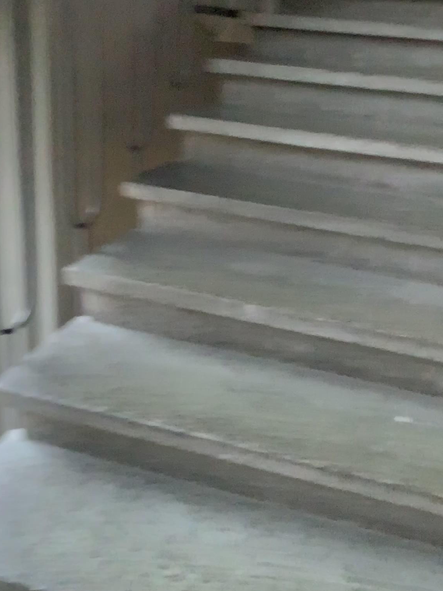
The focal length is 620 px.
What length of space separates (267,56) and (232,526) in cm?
174

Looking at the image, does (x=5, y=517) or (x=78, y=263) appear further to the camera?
(x=78, y=263)

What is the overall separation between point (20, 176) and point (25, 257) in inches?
10.8

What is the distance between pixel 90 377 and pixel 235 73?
4.31 ft

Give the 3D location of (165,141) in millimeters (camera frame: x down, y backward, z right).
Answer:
(-681, -2698, -246)

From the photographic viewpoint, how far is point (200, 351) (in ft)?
5.22

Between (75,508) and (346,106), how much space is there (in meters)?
1.56

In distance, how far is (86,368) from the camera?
1.49m

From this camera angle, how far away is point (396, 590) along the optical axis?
3.84 ft

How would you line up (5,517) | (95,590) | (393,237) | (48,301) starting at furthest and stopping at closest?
(48,301) → (393,237) → (5,517) → (95,590)

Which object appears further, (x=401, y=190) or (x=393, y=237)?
(x=401, y=190)

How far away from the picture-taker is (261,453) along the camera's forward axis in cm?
127

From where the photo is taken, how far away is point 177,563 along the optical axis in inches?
46.7

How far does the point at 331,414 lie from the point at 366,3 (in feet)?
6.35

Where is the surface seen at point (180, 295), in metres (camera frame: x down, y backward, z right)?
(0.00, -1.53, -0.10)

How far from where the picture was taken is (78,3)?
2.07 metres

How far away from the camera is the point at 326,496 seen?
1284mm

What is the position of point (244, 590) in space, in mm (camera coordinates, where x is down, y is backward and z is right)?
(533, -1155, 42)

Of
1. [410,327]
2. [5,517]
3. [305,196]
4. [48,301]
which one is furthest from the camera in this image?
[48,301]

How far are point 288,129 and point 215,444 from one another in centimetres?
111

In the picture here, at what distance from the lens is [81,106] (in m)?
2.21

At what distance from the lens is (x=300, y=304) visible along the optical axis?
1.51 meters

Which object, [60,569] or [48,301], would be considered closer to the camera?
[60,569]
